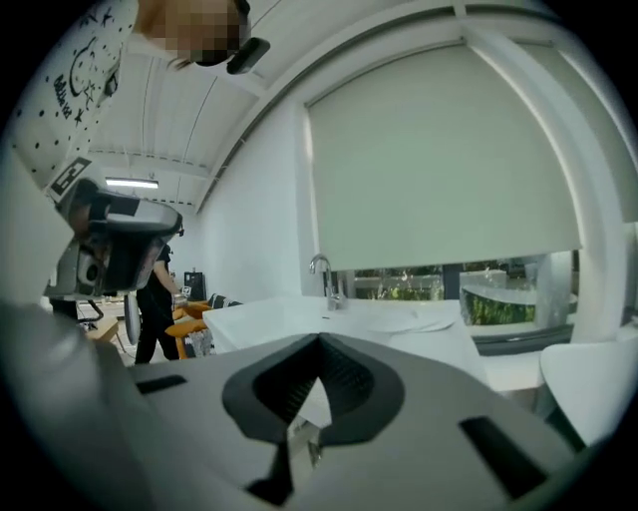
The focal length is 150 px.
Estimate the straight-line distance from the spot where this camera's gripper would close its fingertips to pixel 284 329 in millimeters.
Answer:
708

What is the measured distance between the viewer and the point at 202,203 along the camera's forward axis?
295.7cm

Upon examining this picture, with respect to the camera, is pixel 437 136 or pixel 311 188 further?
pixel 311 188

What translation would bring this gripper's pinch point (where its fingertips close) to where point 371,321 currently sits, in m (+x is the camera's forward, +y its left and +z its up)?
(0.355, -0.169, -0.152)

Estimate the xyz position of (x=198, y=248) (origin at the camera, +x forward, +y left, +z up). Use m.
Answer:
(3.131, 3.037, 0.280)

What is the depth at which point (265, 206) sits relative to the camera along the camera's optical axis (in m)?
1.137

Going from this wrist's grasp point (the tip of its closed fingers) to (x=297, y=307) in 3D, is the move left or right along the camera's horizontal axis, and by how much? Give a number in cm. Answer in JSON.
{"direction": "left", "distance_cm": 12.0}

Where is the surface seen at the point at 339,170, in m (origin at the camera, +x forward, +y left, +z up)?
(0.905, -0.116, 0.586)

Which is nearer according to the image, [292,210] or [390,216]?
[390,216]

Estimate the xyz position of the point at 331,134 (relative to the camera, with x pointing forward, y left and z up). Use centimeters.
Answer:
(93.3, -7.2, 92.8)

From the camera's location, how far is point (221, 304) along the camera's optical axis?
1658 mm

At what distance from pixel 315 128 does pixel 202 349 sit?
186.6 centimetres

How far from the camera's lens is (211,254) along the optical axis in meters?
2.205

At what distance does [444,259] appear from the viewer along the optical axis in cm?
57.4

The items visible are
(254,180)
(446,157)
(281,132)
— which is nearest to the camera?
(446,157)

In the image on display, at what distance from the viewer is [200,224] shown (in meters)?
3.062

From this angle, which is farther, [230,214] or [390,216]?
[230,214]

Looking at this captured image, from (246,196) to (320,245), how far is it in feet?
3.265

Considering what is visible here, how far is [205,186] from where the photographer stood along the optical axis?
2297 mm

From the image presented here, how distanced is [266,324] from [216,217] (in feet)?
7.233

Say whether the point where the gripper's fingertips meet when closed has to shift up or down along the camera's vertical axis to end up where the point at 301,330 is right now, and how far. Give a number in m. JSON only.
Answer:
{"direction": "down", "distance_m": 0.284}

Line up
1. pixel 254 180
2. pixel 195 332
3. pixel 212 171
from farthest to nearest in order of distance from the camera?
pixel 212 171, pixel 254 180, pixel 195 332

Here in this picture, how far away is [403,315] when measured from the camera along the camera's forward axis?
44.6cm

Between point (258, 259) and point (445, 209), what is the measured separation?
50.33 inches

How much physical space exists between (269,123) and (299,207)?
115.0 centimetres

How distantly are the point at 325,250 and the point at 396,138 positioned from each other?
80.4 centimetres

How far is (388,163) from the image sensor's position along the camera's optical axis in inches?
27.97
